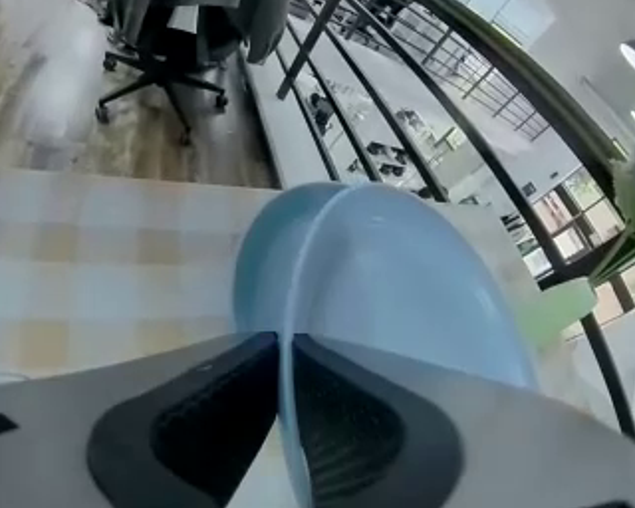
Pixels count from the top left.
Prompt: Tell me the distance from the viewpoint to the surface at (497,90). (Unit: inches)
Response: About 163.9 in

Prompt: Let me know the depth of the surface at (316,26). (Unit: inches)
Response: About 46.6 in

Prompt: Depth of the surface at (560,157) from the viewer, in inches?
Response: About 184.4 in

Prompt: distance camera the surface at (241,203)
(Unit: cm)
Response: About 26.0 cm

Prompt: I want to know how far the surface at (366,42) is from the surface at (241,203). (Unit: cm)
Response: About 404.2 cm

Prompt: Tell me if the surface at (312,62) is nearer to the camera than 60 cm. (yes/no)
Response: No

